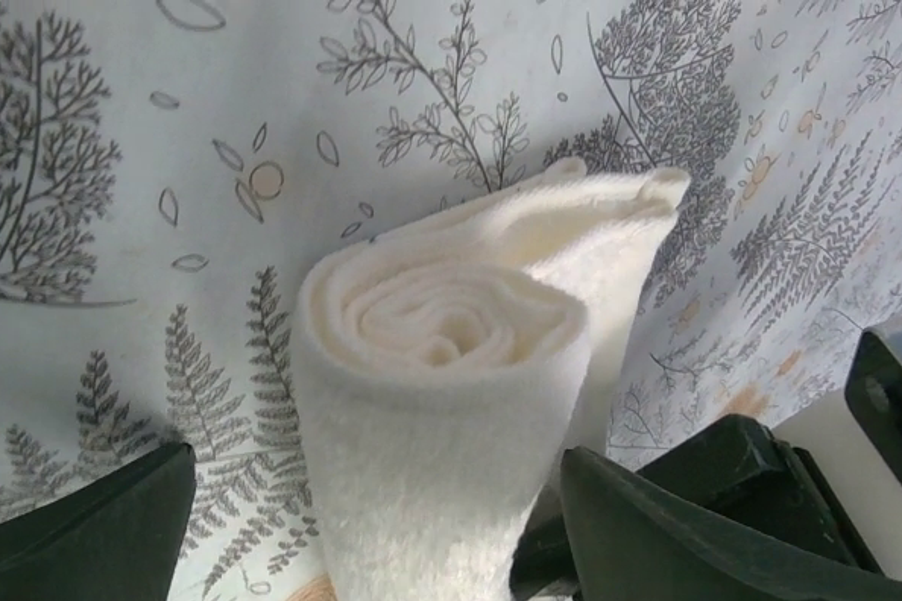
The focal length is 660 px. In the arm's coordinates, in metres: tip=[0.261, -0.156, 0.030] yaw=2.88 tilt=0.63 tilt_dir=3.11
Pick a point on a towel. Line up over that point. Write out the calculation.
Towel: at (466, 314)
Going straight down, the gripper lands at: (375, 456)
Gap right in the picture ≈ 0.027 m
Gap up in the picture ≈ 0.027 m
Picture right, in the arm's axes = (cos(yaw), sin(yaw)) = (cos(2.88), sin(2.88)) = (-0.966, 0.259)
Picture up, in the arm's axes = (-sin(yaw), cos(yaw)) = (-0.259, -0.966)
Move = gap right × picture right + gap up × picture up = 0.027 × (-0.966, 0.259) + 0.027 × (-0.259, -0.966) = (-0.033, -0.019) m
Goal = tip + move = (0.261, -0.156) + (-0.033, -0.019) = (0.228, -0.175) m
Distance to move = √((-0.033)² + (-0.019)²) = 0.038 m
Lined up before the move (within 0.02 m)? 0.038 ≥ 0.02, so no
